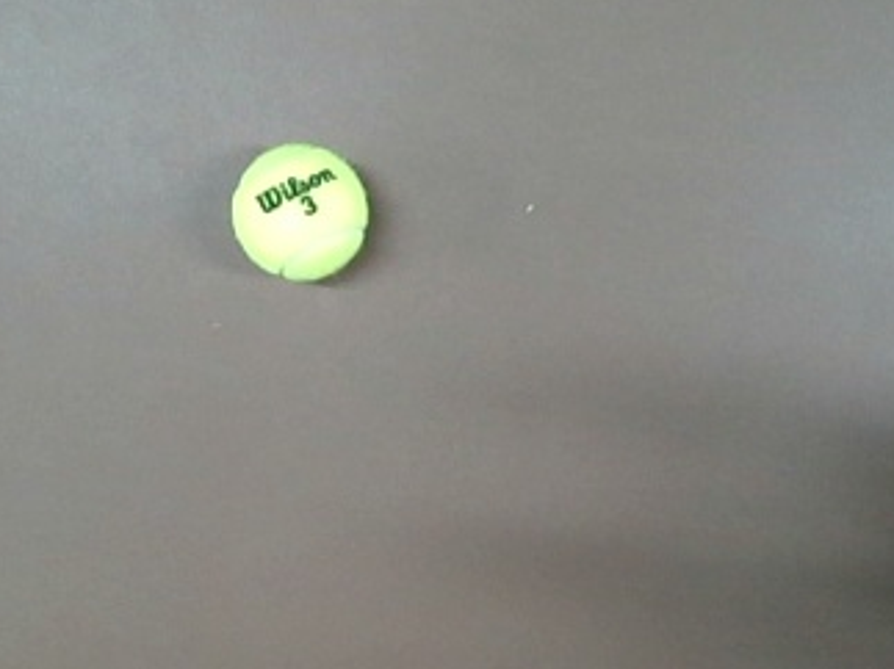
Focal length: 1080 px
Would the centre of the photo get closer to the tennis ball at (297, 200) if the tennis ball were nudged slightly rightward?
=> yes
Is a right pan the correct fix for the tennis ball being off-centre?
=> no
